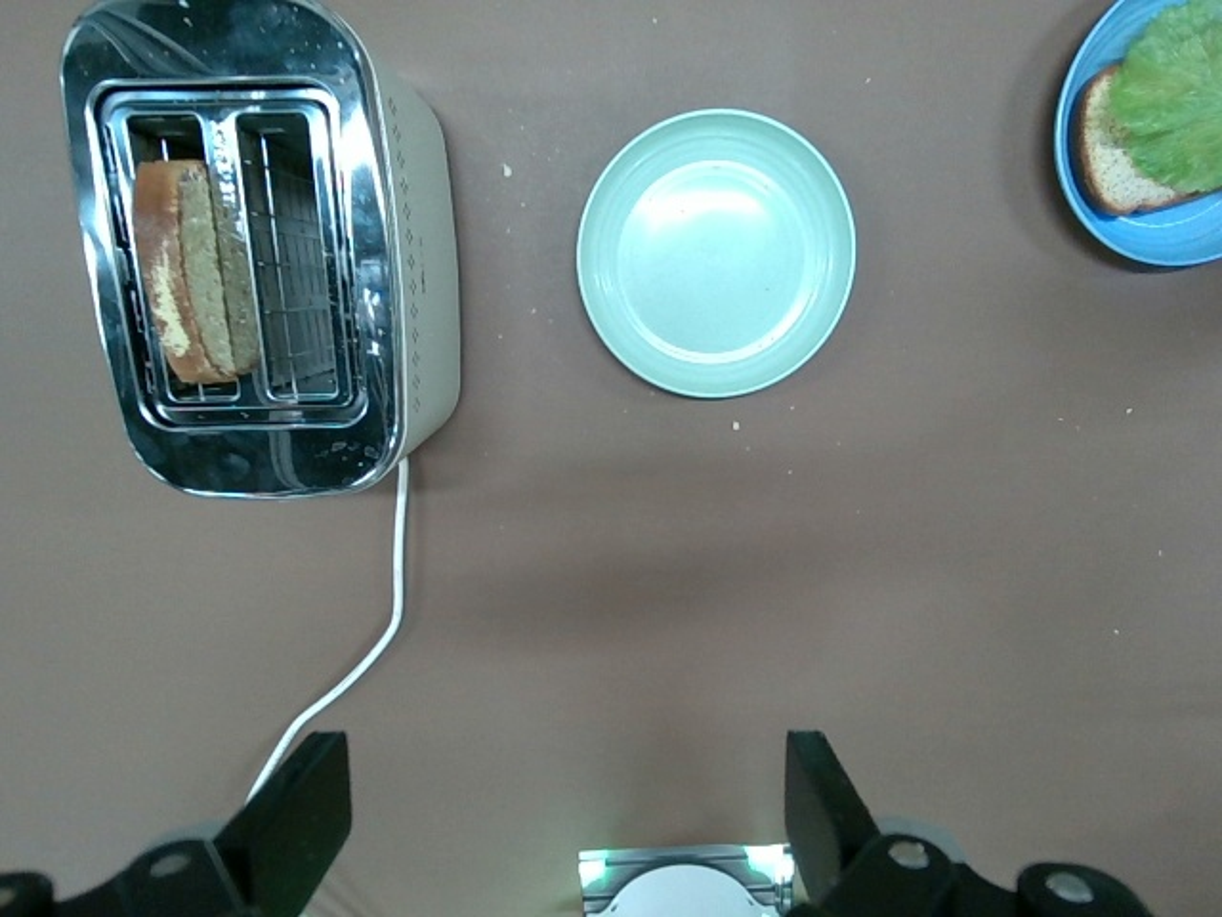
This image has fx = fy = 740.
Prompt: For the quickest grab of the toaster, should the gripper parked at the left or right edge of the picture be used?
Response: left

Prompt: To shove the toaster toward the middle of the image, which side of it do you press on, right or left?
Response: left

